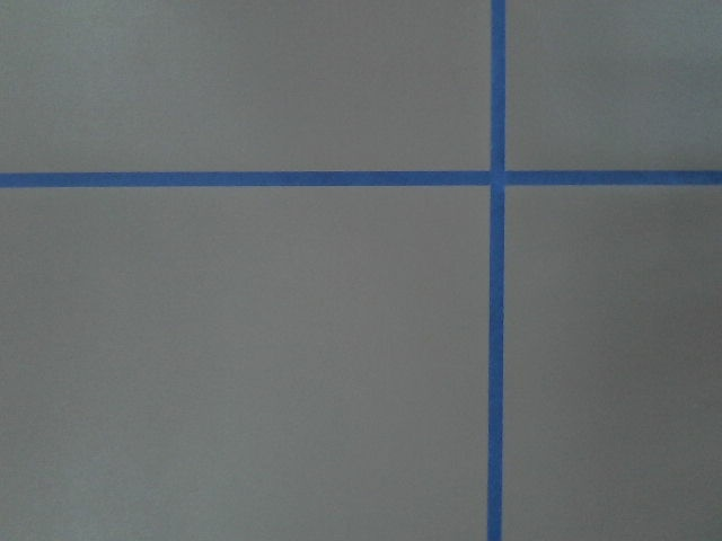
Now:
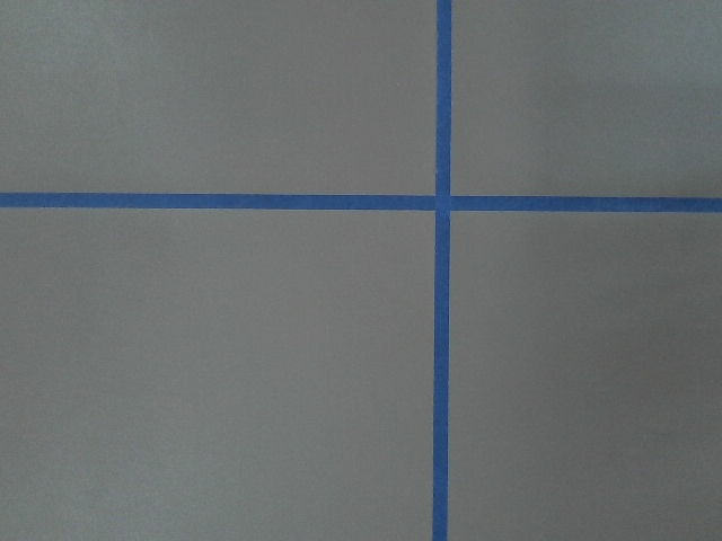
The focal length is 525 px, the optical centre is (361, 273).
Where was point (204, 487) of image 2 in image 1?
[264, 461]
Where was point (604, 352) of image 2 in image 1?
[656, 323]
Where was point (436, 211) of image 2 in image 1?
[491, 186]
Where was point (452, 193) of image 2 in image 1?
[507, 168]
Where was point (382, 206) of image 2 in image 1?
[438, 182]
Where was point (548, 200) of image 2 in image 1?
[601, 174]
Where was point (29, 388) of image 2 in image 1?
[89, 365]
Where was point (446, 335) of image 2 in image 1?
[501, 308]
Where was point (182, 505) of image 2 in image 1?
[242, 479]
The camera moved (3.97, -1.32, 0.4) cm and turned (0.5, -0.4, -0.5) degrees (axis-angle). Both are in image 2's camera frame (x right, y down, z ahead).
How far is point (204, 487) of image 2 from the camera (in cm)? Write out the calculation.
Match in image 1: (264, 461)
Lens distortion: small
Corrected for the turn = (264, 461) rotated by (-0.5, 0.4, 0.5) degrees = (266, 465)
Disparity in x = 266 - 204 = 62 px
Pixels from centre = 266 - 361 = -95 px
Depth = (focal length * move right - pixels from centre * move ahead) / disparity = (525 * 3.97 - (-95) * 0.4) / 62 = (2084.25 - (-38)) / 62 = 2122.25 / 62 = 34.2 cm
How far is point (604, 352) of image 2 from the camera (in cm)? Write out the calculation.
Match in image 1: (656, 323)
Lens distortion: small
Corrected for the turn = (656, 323) rotated by (-0.5, 0.4, 0.5) degrees = (661, 330)
Disparity in x = 661 - 604 = 57 px
Pixels from centre = 661 - 361 = 300 px
Depth = (focal length * move right - pixels from centre * move ahead) / disparity = (525 * 3.97 - 300 * 0.4) / 57 = (2084.25 - 120) / 57 = 1964.25 / 57 = 34.5 cm
